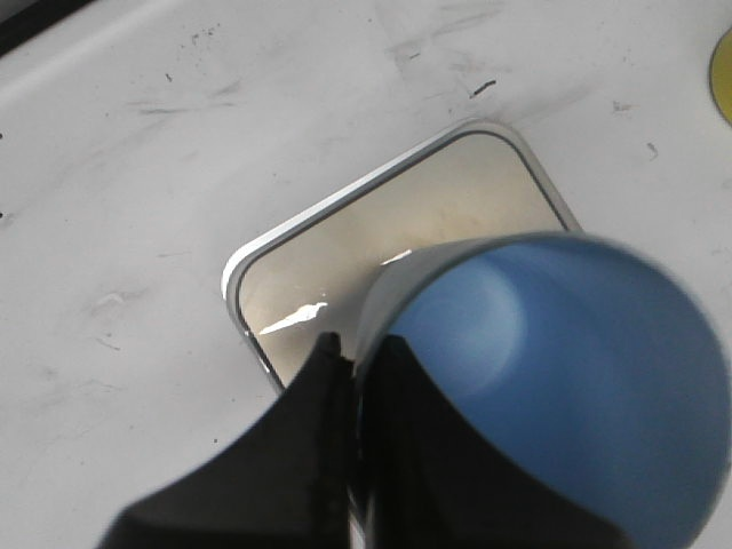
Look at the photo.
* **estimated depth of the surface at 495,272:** 188mm.
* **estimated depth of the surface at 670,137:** 275mm.
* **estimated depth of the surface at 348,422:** 96mm.
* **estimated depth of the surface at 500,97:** 273mm.
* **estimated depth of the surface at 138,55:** 269mm.
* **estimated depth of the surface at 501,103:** 273mm.
